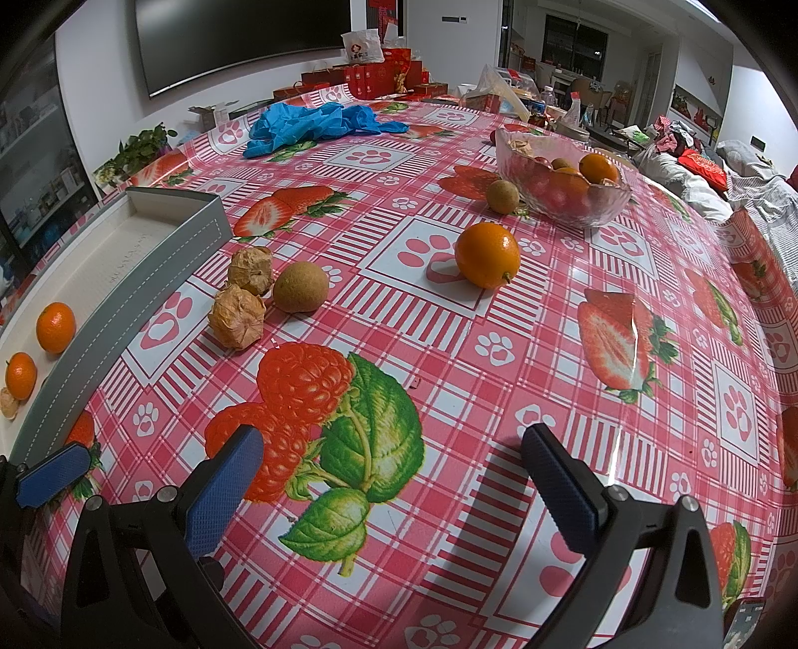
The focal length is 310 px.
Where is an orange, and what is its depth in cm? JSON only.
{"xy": [486, 248], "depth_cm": 13.9}
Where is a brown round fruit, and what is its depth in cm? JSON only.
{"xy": [502, 196], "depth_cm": 19.3}
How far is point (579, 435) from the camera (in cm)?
11.0
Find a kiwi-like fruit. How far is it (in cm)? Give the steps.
Position in the image: (300, 289)
Edges: (300, 261), (300, 312)
Span in pixels = 312 - 261 = 51 px
Real span: about 2.4 cm
Depth = focal length * real span / span in pixels = 310 * 2.4 / 51 = 14.6 cm
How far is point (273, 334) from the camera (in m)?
0.14
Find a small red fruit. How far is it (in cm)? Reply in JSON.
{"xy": [303, 379], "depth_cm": 12.8}
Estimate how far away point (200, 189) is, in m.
0.26
